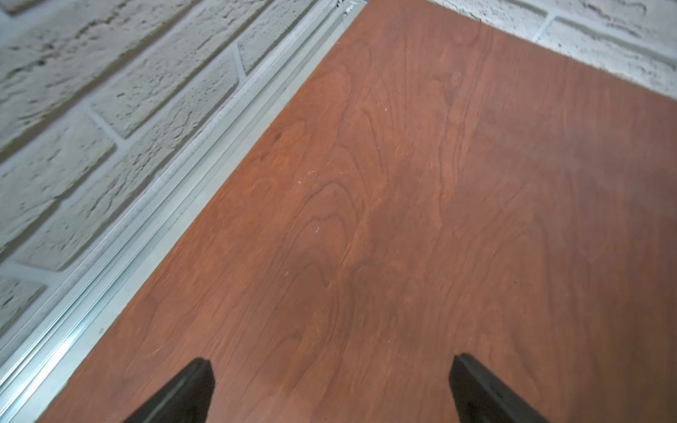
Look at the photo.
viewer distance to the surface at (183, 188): 24.8 cm
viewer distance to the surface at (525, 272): 21.5 cm
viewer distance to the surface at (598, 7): 31.2 cm
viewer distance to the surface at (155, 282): 19.0 cm
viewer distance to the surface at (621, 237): 23.6 cm
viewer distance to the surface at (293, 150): 24.9 cm
